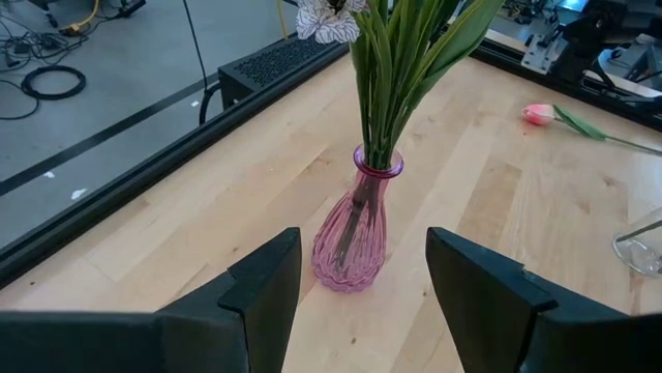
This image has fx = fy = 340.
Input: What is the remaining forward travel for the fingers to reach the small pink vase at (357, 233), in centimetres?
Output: 15.2 cm
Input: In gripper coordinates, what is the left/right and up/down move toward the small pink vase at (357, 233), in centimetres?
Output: right: 0.9 cm; down: 7.4 cm
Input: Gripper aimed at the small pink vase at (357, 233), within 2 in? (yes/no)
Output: no
